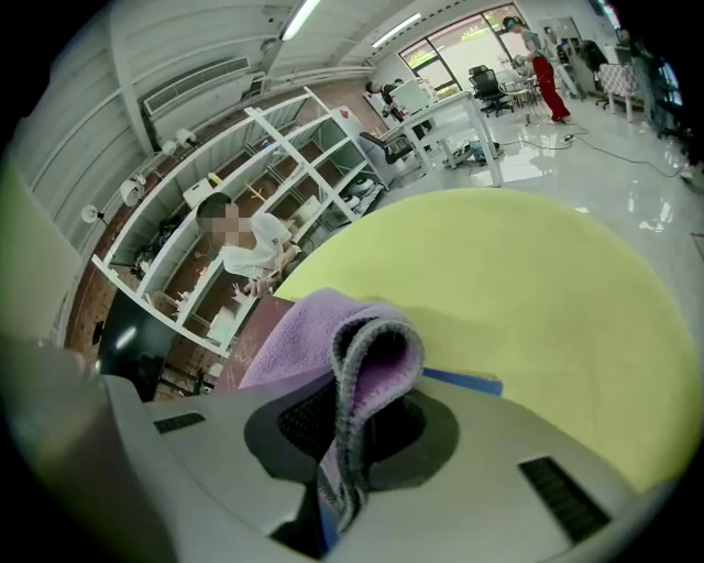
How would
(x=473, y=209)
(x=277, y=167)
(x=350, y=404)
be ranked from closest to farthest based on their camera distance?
(x=350, y=404) → (x=473, y=209) → (x=277, y=167)

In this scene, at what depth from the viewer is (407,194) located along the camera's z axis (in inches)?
83.97

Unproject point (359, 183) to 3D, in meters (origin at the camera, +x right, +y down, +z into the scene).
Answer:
(0.058, -1.578, 2.409)

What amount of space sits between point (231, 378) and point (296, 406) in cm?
17.9

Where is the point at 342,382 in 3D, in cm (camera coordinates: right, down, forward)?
(-0.6, 5.0, 7.5)

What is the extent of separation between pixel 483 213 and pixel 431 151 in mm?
3830

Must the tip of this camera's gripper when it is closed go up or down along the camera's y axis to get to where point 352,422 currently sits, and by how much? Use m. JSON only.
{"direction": "down", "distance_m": 0.022}

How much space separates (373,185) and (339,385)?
2.849 m

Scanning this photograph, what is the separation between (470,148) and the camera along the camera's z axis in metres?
1.486

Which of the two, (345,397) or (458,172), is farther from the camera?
(458,172)

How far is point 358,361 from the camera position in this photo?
7.5cm

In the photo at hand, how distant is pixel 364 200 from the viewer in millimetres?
2332

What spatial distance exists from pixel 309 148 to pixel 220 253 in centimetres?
220.4

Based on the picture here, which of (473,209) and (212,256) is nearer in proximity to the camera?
(473,209)

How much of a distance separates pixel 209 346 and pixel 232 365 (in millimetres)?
1518

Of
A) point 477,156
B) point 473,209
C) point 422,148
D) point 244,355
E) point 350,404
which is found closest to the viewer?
point 350,404

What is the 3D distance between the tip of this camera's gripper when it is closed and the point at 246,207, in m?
2.403

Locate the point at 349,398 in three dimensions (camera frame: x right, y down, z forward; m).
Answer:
(-0.003, 0.060, 0.074)

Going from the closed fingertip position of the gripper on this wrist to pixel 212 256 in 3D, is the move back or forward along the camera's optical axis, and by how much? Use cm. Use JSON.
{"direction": "forward", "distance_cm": 115.1}

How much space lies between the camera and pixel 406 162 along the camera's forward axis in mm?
3133

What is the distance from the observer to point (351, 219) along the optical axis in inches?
82.77

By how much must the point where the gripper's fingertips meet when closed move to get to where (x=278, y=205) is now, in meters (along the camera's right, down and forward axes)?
(-1.052, -1.116, 1.939)

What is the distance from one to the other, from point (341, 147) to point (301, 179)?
0.842m

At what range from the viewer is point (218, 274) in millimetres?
1601

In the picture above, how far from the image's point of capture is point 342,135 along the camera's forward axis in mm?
2038

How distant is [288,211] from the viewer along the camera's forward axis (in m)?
2.149

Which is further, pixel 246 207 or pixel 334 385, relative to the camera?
pixel 246 207
